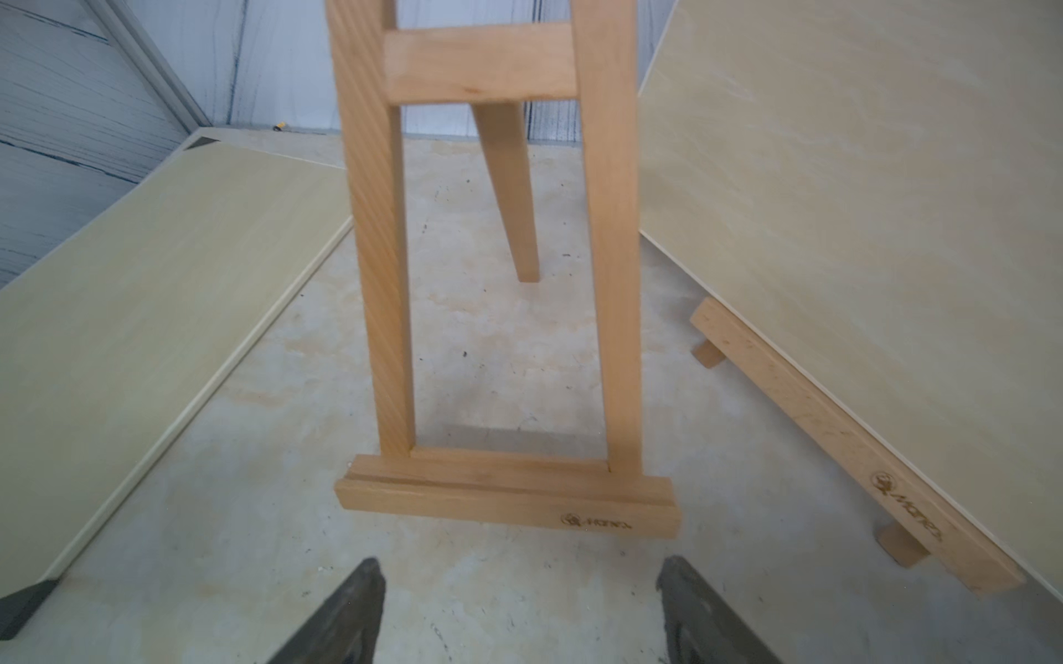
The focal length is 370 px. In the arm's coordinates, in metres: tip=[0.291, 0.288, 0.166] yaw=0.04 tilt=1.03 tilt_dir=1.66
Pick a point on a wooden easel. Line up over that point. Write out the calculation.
Wooden easel: at (379, 288)
Going straight down, the gripper lands at: (549, 589)
Error right in the picture ≈ -0.067 m
Error up in the picture ≈ 0.104 m
Picture right, in the arm's axes = (cos(yaw), sin(yaw)) = (cos(0.04), sin(0.04)) = (0.999, 0.040)
Picture up, in the arm's axes = (-sin(yaw), cos(yaw)) = (-0.040, 0.999)
Move = error right × picture right + error up × picture up = -0.067 × (0.999, 0.040) + 0.104 × (-0.040, 0.999) = (-0.071, 0.101) m
New position = tip + move = (0.291, 0.288) + (-0.071, 0.101) = (0.220, 0.389) m
Length of the move = √((-0.071)² + 0.101²) = 0.123 m
Already lined up (within 0.02 m)? 0.123 ≥ 0.02, so no
